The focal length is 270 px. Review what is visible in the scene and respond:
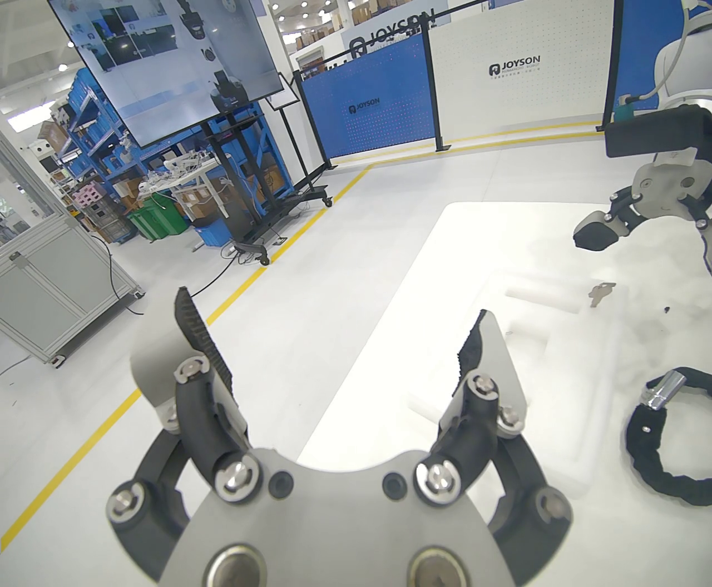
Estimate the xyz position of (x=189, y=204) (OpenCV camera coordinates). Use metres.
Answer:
(-1.621, -1.012, 2.817)

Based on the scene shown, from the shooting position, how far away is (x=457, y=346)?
380mm

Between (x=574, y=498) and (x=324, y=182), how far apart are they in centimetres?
354.7

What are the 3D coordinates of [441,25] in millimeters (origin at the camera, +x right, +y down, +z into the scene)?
(889, -2388, 2156)

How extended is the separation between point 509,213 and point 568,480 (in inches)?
23.35

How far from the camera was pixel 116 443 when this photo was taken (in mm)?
1229

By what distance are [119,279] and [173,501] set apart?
118.44 inches

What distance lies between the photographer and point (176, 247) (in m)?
3.314

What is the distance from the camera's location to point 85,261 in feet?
6.891

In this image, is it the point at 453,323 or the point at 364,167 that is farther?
the point at 364,167

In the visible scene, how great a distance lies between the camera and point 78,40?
3.948ft

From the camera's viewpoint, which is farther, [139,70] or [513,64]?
[513,64]

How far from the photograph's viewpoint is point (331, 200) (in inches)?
108.53

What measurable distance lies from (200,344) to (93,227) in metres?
6.222

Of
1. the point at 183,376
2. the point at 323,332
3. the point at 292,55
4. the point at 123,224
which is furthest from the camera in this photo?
the point at 123,224

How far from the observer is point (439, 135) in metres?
2.768

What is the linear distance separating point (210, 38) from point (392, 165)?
6.544 feet

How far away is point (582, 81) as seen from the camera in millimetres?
1975

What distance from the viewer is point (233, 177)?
2.183 metres

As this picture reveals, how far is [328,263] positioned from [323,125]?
2.463 meters

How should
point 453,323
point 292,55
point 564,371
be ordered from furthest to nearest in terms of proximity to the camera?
point 292,55
point 453,323
point 564,371

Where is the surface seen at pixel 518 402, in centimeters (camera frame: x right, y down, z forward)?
(5.6, 3.3, 8.1)
